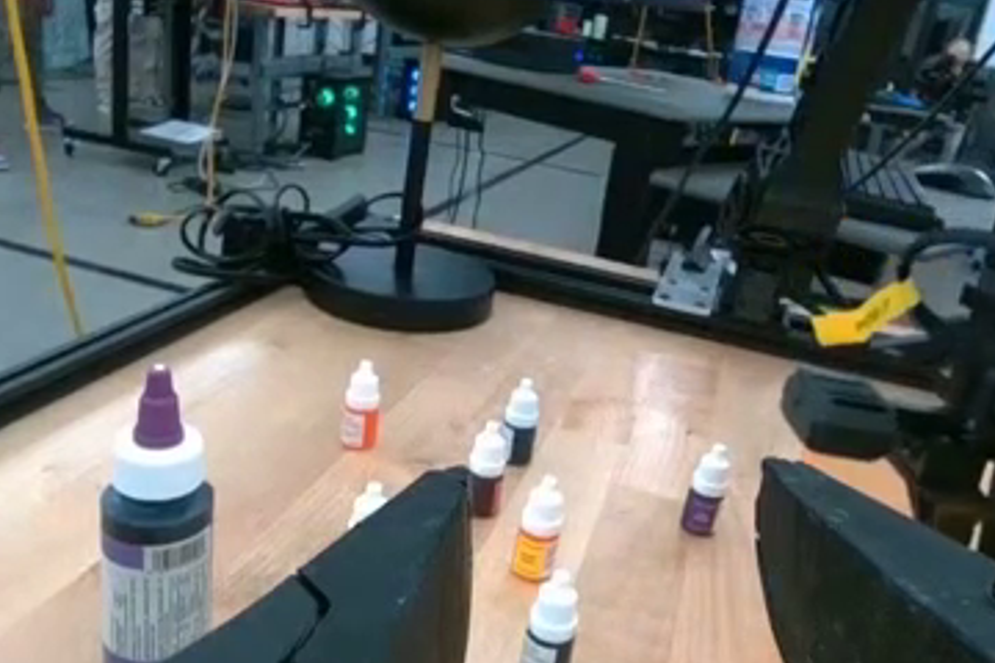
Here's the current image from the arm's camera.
### Asked to hand over the right-hand one of the two as seen in the picture, which would you give, the dark food coloring bottle at pixel 711,482 or the small food coloring bottle at pixel 545,512?
the dark food coloring bottle

### With left and right reversed by mistake, which of the dark food coloring bottle at pixel 711,482 or the small food coloring bottle at pixel 545,512 would be picked as 'the one on the left'?
the dark food coloring bottle

